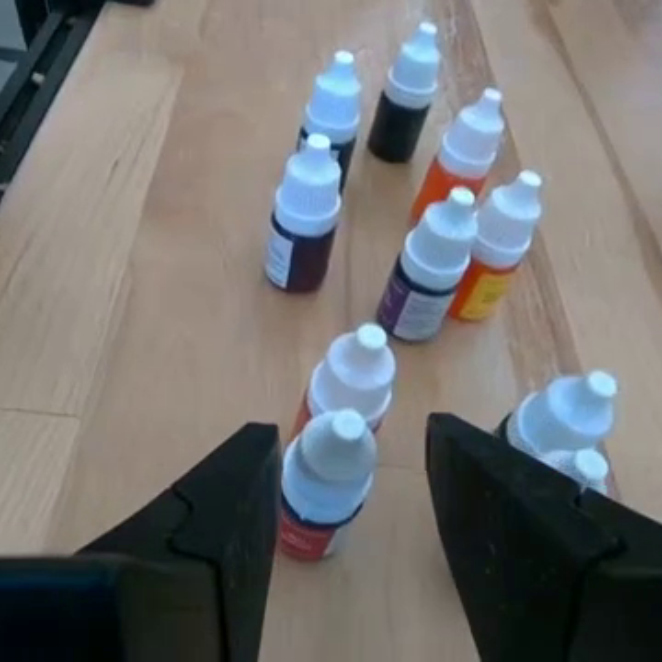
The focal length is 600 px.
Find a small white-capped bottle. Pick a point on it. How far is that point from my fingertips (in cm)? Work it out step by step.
Where the fingertips would meet: pixel (355, 435), depth ≈ 10.9 cm
Small white-capped bottle: pixel (353, 376), depth ≈ 11.8 cm
Ahead = object depth − fingertip depth = 11.8 − 10.9 = 0.9 cm
Right of the fingertips ≈ 0.1 cm
Down from the fingertips ≈ -1.0 cm
Straight-line distance = √(ahead² + right² + down²) = √(0.9² + 0.1² + (-1.0)²) = 1.3 cm
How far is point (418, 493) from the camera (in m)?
0.15
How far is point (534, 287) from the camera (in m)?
0.20
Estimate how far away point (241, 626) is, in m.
0.07
